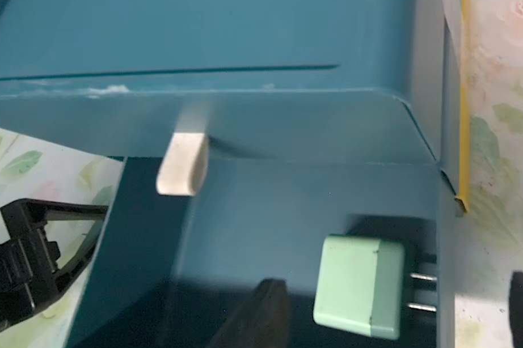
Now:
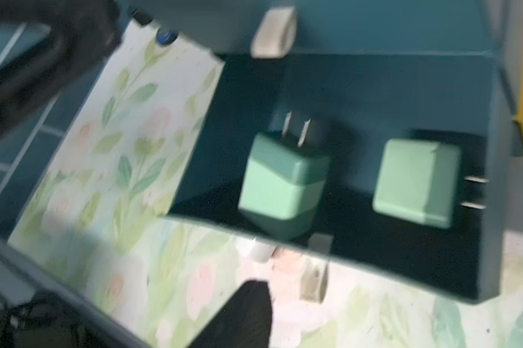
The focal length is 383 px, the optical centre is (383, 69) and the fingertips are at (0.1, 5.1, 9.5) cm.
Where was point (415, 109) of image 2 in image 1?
[352, 193]
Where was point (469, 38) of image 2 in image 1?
[411, 156]
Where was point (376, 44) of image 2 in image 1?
[306, 158]
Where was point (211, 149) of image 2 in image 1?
[111, 271]
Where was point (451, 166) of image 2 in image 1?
[396, 266]
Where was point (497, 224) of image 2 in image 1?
[448, 309]
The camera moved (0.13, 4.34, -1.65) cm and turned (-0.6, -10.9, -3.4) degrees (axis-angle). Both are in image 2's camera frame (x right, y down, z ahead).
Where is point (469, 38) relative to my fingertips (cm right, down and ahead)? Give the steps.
In image 1: (411, 156)
Lens distortion: small
Corrected for the turn = (411, 156) rotated by (0.6, 10.9, 3.4) degrees = (481, 158)
Disparity in y = 158 − 38 = 120 px
Pixels from centre = 158 − 69 = 89 px
Depth = (focal length × move down − pixels from centre × move ahead) ÷ disparity = (383 × 4.34 − 89 × (-1.65)) ÷ 120 = (1662.22 − (-146.85)) ÷ 120 = 1809.07 ÷ 120 = 15.1 cm
Right of the camera = (x − centre x) × depth ÷ focal length = (469 − 383) × 15.1 ÷ 383 = 3.4 cm
Down from the camera = (y − centre y) × depth ÷ focal length = (38 − 69) × 15.1 ÷ 383 = -1.2 cm
Offset = (right, down, depth) − fingertips = (3.4, -1.2, 15.1) − (0.1, 5.1, 9.5) = (3.3, -6.3, 5.6) cm
Would closing now pinch that exact spot? no
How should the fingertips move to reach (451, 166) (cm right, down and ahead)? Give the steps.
In image 1: (396, 266)
Lens distortion: small
Corrected for the turn = (396, 266) rotated by (0.6, 10.9, 3.4) degrees = (458, 268)
Disparity in y = 268 − 166 = 102 px
Pixels from centre = 268 − 69 = 199 px
Depth = (focal length × move down − pixels from centre × move ahead) ÷ disparity = (383 × 4.34 − 199 × (-1.65)) ÷ 102 = (1662.22 − (-328.35)) ÷ 102 = 1990.57 ÷ 102 = 19.5 cm
Right of the camera ≈ 3.5 cm
Down from the camera ≈ 4.6 cm
Offset = (right, down, depth) − fingertips = (3.5, 4.6, 19.5) − (0.1, 5.1, 9.5) = (3.4, -0.5, 10.0) cm
Would closing now pinch that exact spot? no
